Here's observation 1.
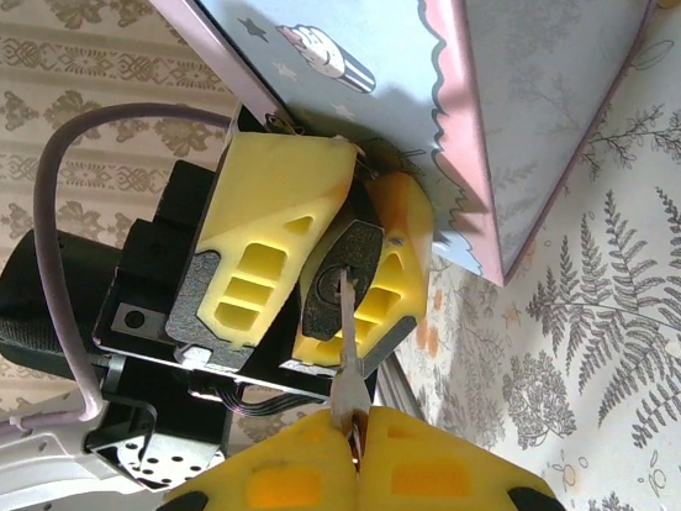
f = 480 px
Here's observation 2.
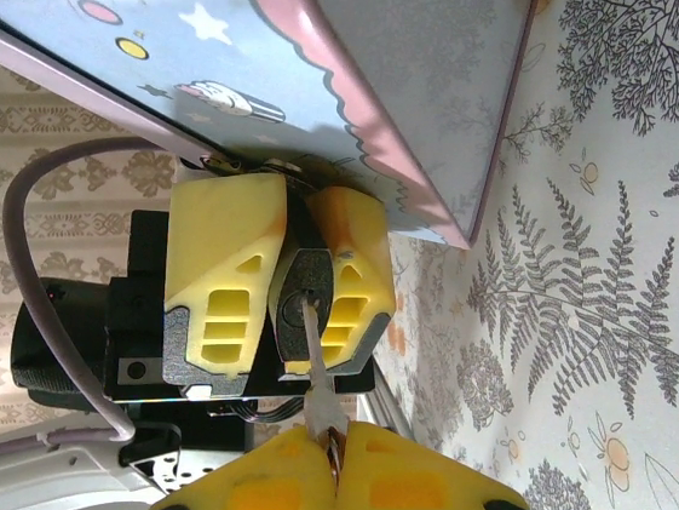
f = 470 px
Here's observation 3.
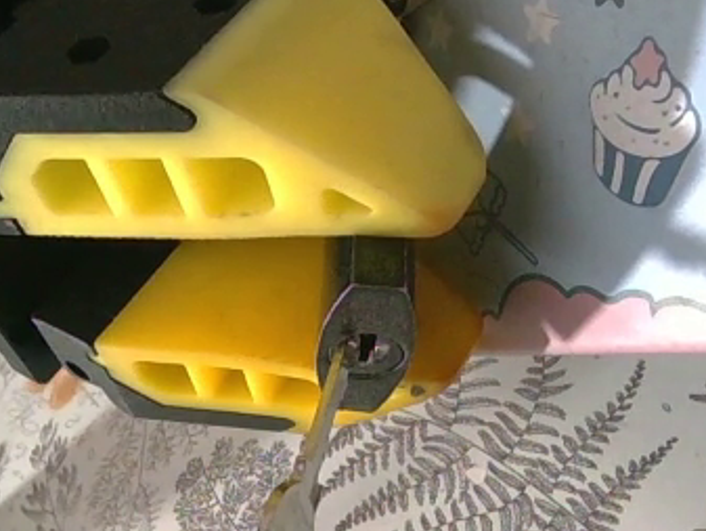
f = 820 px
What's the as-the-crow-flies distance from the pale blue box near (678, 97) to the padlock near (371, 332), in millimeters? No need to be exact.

47

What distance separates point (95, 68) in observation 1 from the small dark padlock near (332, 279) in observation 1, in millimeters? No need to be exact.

634

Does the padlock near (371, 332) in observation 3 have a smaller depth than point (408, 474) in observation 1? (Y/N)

N.

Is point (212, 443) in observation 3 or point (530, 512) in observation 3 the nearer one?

point (530, 512) in observation 3

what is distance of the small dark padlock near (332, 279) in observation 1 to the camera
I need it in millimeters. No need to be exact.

112

